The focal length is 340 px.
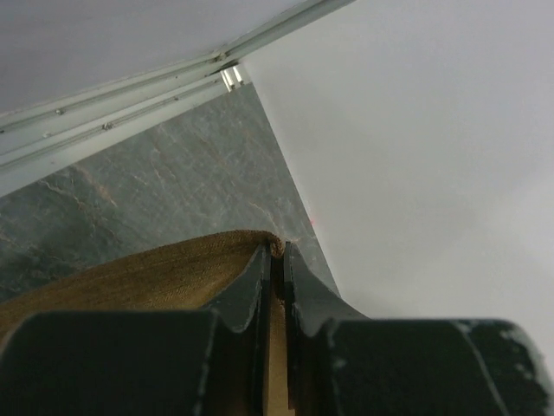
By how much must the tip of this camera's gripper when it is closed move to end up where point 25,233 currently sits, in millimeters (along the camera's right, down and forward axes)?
(-276, 8, 214)

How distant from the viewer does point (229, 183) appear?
61.1 cm

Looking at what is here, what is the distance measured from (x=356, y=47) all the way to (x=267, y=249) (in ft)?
1.749

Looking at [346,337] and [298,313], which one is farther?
[298,313]

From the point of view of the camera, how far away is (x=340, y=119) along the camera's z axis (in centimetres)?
64.6

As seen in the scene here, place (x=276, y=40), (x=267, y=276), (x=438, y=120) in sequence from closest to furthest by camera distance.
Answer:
(x=267, y=276)
(x=438, y=120)
(x=276, y=40)

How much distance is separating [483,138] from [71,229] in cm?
60.5

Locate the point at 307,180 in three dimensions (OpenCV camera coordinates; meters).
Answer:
(0.057, -0.064, 0.756)

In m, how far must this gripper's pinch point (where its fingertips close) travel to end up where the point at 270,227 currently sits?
0.540

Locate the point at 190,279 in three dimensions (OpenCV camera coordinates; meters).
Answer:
(-0.046, 0.036, 0.173)

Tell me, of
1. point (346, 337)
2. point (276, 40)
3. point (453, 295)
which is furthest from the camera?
point (453, 295)

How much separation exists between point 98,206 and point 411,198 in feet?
1.756

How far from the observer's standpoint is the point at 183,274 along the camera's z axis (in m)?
0.172

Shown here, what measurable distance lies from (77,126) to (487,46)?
56.3 centimetres

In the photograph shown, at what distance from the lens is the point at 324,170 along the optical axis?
2.368 feet

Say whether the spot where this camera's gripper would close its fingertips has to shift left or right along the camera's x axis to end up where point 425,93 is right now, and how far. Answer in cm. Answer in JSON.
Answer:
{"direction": "right", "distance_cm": 23.5}

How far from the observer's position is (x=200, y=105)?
0.576m

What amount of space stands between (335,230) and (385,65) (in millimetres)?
372

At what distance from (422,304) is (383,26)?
0.587m

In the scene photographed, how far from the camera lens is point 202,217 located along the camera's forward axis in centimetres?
55.5

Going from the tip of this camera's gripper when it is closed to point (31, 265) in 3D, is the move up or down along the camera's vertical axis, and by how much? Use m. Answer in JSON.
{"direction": "down", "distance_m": 0.043}

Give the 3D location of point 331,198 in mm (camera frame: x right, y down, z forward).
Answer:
(108, -25, 749)

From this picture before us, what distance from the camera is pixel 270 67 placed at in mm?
663

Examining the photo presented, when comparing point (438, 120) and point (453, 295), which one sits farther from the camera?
point (453, 295)

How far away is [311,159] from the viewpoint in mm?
725

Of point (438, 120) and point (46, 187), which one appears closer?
point (46, 187)

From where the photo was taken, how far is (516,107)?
0.495m
